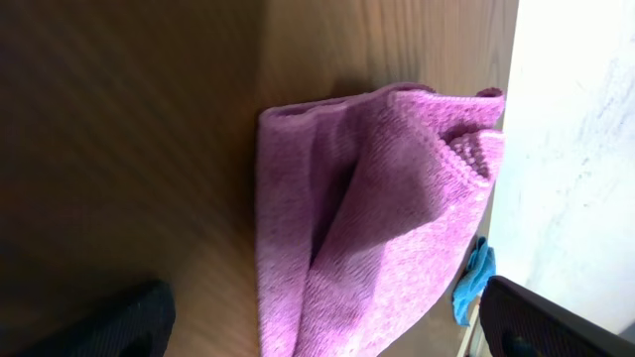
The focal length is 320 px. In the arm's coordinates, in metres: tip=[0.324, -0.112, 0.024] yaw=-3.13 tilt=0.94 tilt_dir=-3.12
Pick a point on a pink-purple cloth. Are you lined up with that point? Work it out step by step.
Pink-purple cloth: pixel (380, 159)
Where the gripper would land if it went straight down: (232, 244)
Error right in the picture ≈ 0.037 m
Error up in the picture ≈ 0.030 m
Picture right, in the arm's axes = (cos(yaw), sin(yaw)) = (cos(-3.13), sin(-3.13)) = (-1.000, -0.012)
Picture up, in the arm's axes = (-sin(yaw), cos(yaw)) = (0.012, -1.000)
Move = error right · picture right + error up · picture up = 0.037 · (-1.000, -0.012) + 0.030 · (0.012, -1.000) = (-0.037, -0.030) m
Goal = tip + move = (0.324, -0.112) + (-0.037, -0.030) = (0.287, -0.142) m
Length of the move = √((-0.037)² + (-0.030)²) = 0.048 m
Lined up (within 0.02 m)? 0.048 ≥ 0.02, so no
